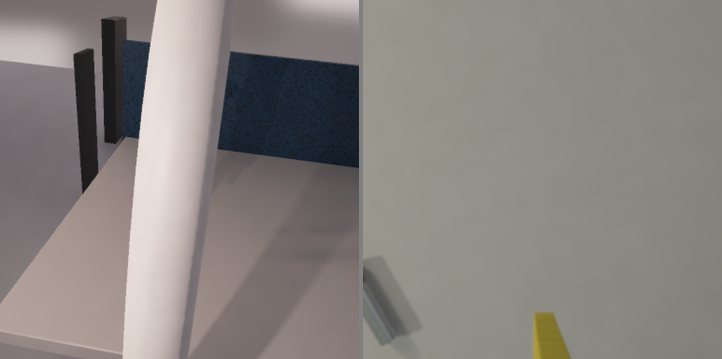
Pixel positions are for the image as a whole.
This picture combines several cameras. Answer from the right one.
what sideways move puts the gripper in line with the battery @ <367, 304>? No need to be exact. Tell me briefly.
4 centimetres left.

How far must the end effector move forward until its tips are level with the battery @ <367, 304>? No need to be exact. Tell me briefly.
Approx. 11 centimetres.

